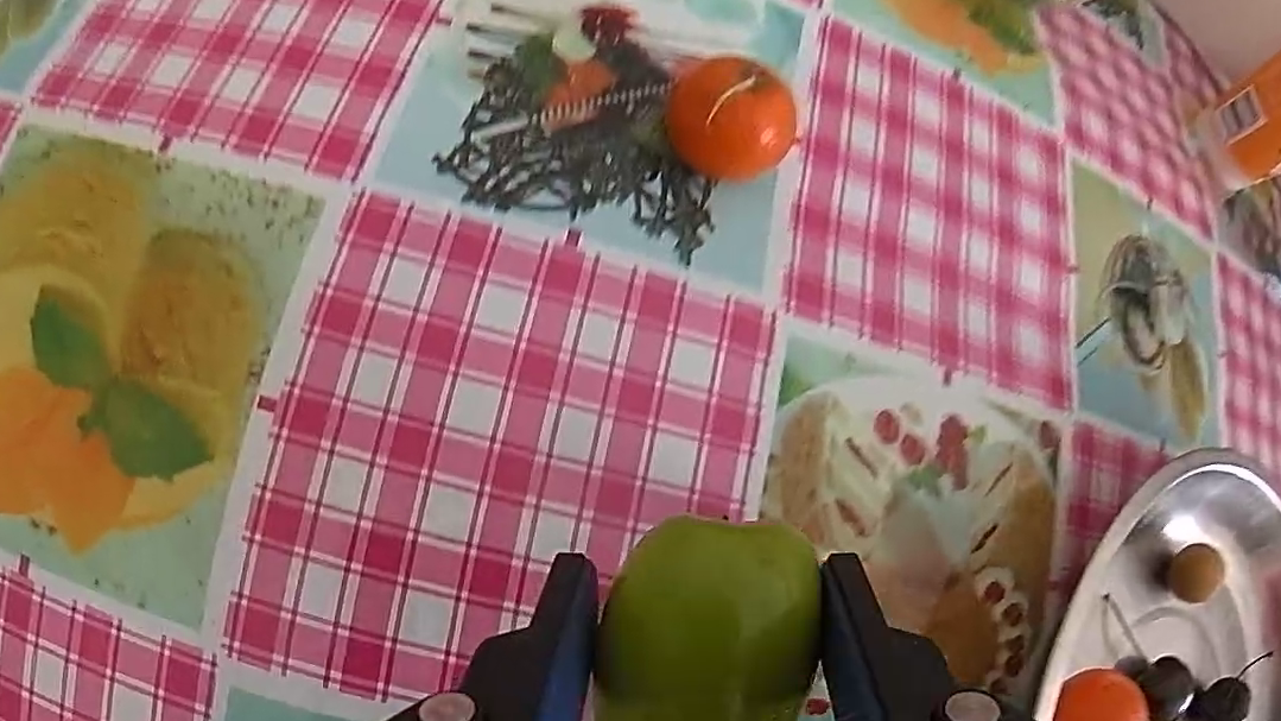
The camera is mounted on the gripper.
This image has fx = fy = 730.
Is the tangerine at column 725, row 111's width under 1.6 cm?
no

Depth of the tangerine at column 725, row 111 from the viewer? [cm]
The tangerine at column 725, row 111 sits about 18 cm away.

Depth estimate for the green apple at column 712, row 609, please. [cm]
Its depth is about 11 cm.

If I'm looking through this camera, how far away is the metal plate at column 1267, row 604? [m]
Estimated at 0.26 m.

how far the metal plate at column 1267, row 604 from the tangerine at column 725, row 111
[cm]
Roughly 32 cm.

